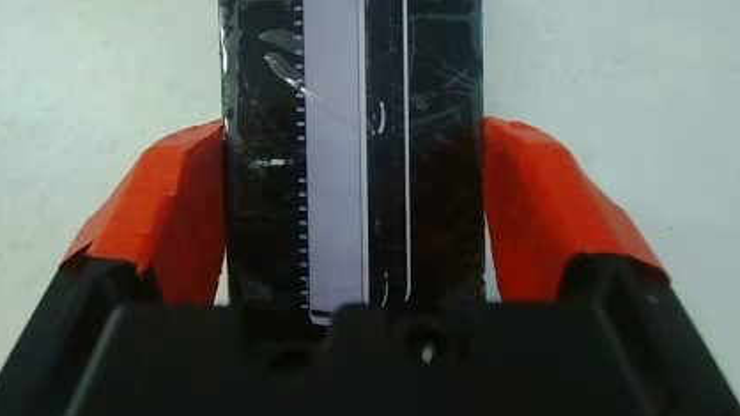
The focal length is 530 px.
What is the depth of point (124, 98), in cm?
14.6
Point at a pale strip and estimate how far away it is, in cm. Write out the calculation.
Location: (339, 100)
Opposite edges: (305, 104), (365, 103)
Size in pixels = √((365 - 305)² + (104 - 103)²) = 60 px
Actual size ≈ 1.2 cm
Distance from the camera = focal length × actual size / size in pixels = 530 × 1.2 / 60 = 10.6 cm
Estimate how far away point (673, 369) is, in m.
0.064
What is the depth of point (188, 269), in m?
0.093
